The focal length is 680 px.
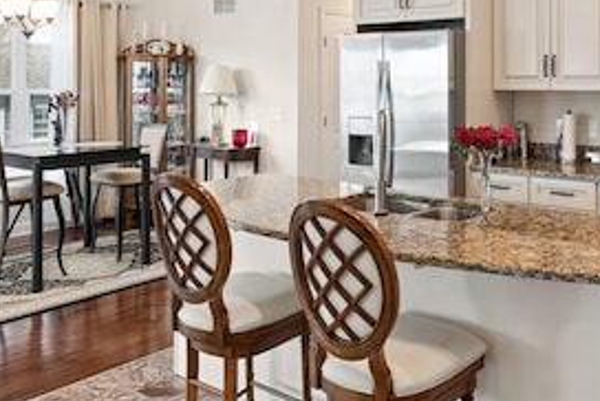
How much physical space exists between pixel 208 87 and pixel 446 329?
4.58m

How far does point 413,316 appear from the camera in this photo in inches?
96.1

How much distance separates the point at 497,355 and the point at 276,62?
171 inches

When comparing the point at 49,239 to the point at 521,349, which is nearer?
the point at 521,349

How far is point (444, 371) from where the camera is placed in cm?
205

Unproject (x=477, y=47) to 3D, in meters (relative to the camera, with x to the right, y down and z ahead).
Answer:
(1.13, -0.98, 4.18)

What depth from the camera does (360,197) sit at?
3046 millimetres

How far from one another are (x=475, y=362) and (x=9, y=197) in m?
4.19

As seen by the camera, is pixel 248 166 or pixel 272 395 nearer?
pixel 272 395

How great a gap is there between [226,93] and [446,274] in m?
4.37

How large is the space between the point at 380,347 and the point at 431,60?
8.71ft

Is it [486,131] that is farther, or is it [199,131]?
[199,131]

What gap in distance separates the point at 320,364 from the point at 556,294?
771 millimetres

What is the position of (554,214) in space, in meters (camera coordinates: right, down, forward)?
(0.99, 0.06, 2.57)

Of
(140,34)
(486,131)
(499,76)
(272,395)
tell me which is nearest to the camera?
(486,131)

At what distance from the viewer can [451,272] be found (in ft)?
7.77

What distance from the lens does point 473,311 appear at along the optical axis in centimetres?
234

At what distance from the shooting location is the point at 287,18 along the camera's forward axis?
601 centimetres

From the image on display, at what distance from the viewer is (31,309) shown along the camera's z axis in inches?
188

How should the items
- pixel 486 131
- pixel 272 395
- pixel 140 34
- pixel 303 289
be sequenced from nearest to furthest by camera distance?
pixel 303 289 → pixel 486 131 → pixel 272 395 → pixel 140 34

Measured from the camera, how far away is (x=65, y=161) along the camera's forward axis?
509 cm

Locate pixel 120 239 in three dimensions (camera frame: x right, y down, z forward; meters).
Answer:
(-1.41, 0.27, 5.97)

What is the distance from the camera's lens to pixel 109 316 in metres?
4.65
